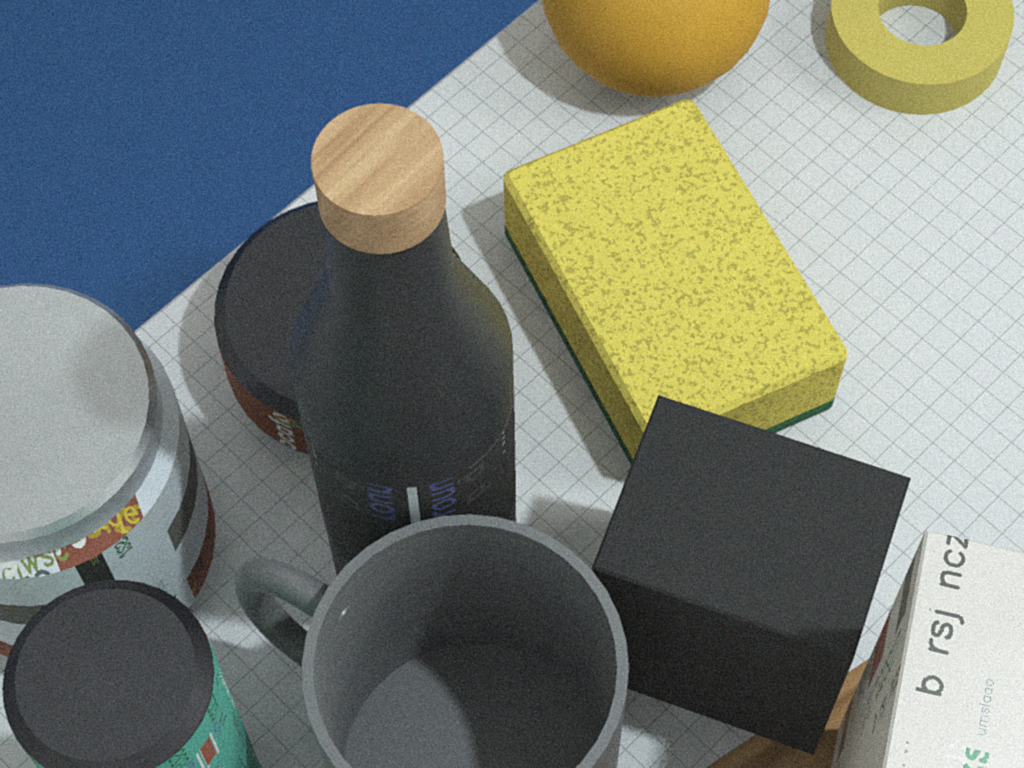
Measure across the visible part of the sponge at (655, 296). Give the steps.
True size ≈ 7.9 cm
Edges: (566, 345), (774, 232)
Size in the image = √((774 − 566)² + (345 − 232)²) = 237 px
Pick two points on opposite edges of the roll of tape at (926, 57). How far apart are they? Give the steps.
True size ≈ 6.2 cm
Edges: (829, 57), (1003, 57)
Size in the image = 1003 − 829 = 174 px
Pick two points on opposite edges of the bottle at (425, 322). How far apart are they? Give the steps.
True size ≈ 5.7 cm
Edges: (288, 354), (500, 306)
Size in the image = √((500 − 288)² + (354 − 306)²) = 217 px
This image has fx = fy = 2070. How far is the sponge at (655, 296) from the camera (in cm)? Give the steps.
Depth = focal length × true size / size in the image = 2070 × 7.9 / 237 = 69.0 cm
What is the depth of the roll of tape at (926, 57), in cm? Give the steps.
Depth = focal length × true size / size in the image = 2070 × 6.2 / 174 = 73.8 cm
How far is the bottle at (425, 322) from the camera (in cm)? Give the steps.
Depth = focal length × true size / size in the image = 2070 × 5.7 / 217 = 54.4 cm
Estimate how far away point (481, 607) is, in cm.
62.6
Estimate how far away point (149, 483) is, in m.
0.591
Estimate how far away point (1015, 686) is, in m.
0.484
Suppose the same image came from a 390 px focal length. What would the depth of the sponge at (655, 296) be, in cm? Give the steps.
Depth = focal length × true size / size in the image = 390 × 7.9 / 237 = 13.0 cm
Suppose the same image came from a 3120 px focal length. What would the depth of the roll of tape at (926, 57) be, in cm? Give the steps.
Depth = focal length × true size / size in the image = 3120 × 6.2 / 174 = 111.2 cm
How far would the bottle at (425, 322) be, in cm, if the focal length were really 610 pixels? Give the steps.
Depth = focal length × true size / size in the image = 610 × 5.7 / 217 = 16.0 cm
